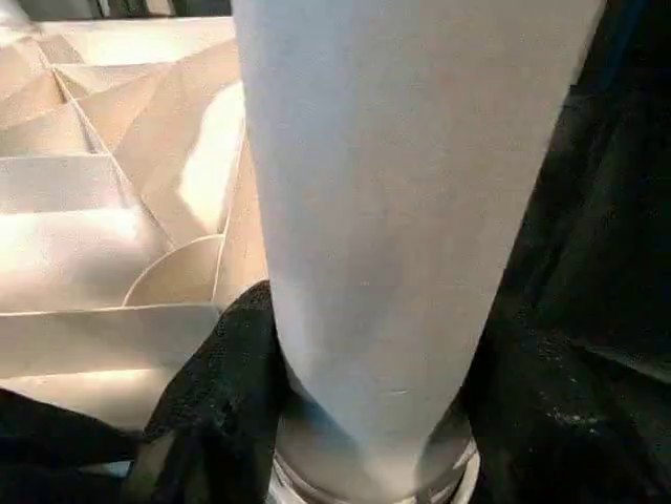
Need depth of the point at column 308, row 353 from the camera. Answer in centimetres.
It's about 7.0 cm away.
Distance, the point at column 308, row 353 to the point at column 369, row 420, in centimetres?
I'd say 1.9 cm.
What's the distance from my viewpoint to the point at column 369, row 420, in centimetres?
The camera is 7.6 cm from the point at column 369, row 420.
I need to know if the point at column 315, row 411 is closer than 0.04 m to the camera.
No.
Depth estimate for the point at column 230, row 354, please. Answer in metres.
Looks like 0.071 m.
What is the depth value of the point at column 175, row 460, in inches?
It's about 2.1 in away.
